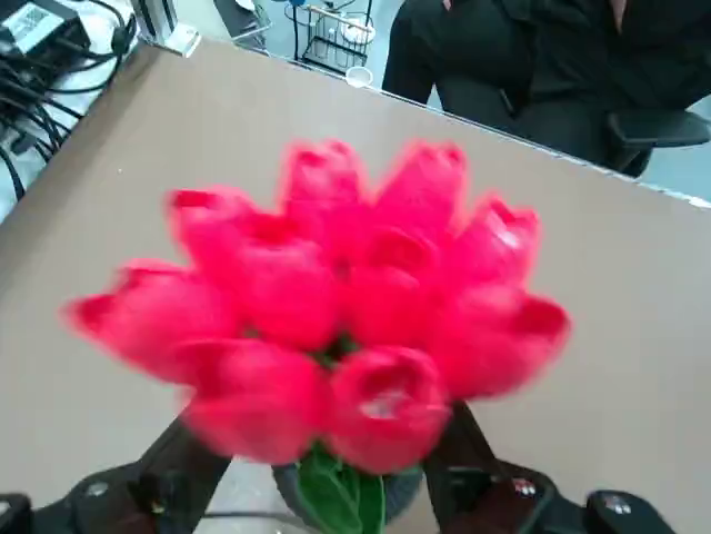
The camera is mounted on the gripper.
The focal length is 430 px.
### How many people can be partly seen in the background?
One person

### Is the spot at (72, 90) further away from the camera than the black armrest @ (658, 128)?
No

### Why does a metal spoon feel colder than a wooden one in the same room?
Metal conducts heat away from your hand faster than wood does, so it feels colder even at the same temperature.

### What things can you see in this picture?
Pinkish-red flowers, green leaves, black gripper jaws, a tan tabletop, black cables, a wire basket, a seated person in dark clothes and an armrest

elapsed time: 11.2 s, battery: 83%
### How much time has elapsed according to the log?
11.2 s

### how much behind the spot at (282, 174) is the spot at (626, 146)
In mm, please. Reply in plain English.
The spot at (626, 146) sits 184mm further back.

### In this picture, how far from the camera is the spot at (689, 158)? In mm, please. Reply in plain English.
1411mm.

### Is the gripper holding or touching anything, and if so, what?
The gripper's two black jaws appear to be around the base of a bunch of red artificial-looking tulips, though it's hard to tell whether they are actually touching it.

